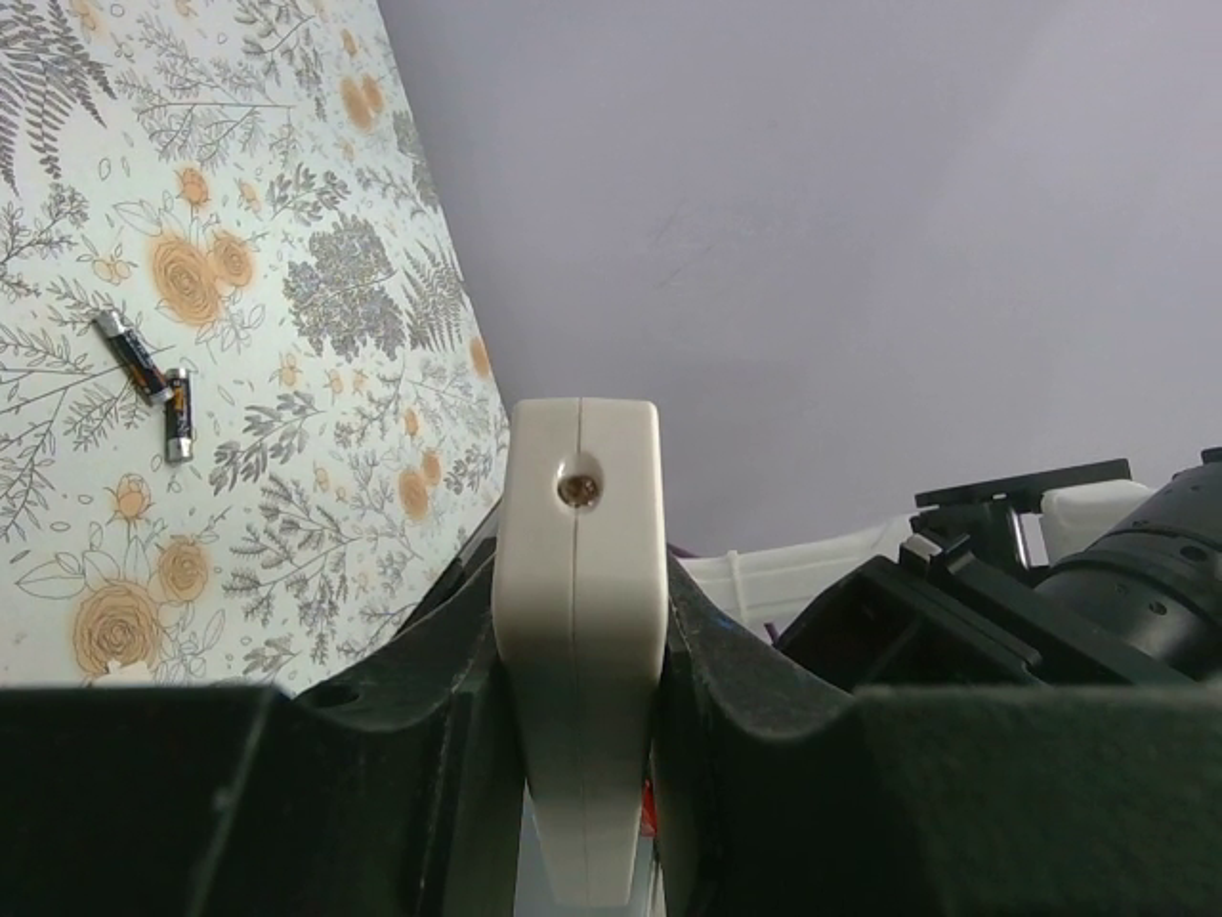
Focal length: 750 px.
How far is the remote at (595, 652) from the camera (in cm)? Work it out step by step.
Actual size ≈ 1.9 cm
Endpoints: (499, 652), (663, 652)
Size in the image = 663 - 499 = 164 px
Depth = focal length · actual size / size in the image = 750 · 1.9 / 164 = 8.7 cm
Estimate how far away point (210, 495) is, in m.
0.351
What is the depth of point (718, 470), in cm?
79.5
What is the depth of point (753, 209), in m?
0.701
